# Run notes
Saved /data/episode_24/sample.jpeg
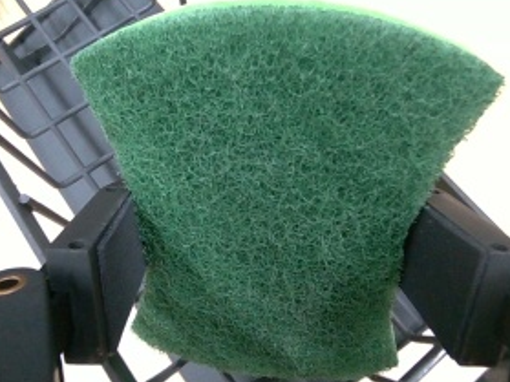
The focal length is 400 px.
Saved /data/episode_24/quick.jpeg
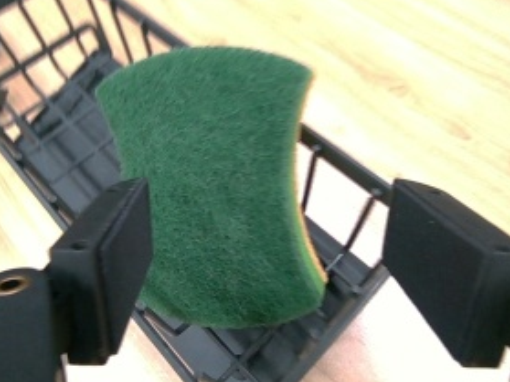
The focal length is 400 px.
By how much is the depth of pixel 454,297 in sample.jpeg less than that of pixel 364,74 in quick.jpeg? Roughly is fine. 233 mm
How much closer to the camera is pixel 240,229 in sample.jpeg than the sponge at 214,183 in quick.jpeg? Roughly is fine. 59 mm
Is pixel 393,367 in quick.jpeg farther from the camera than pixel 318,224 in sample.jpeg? yes
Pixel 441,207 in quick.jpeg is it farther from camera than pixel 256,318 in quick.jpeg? no
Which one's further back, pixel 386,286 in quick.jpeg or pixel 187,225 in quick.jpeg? pixel 386,286 in quick.jpeg
